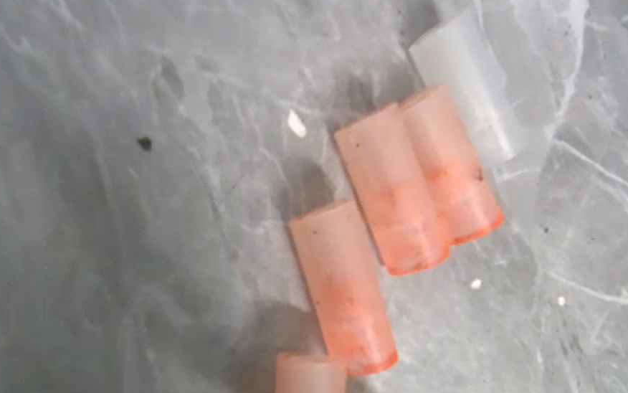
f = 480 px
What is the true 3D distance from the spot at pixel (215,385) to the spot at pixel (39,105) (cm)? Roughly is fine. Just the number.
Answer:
6
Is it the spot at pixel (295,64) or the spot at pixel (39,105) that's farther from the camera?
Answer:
spot at pixel (295,64)
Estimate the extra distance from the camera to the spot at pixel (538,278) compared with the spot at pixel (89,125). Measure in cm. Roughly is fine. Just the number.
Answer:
7
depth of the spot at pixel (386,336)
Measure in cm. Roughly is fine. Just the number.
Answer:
11
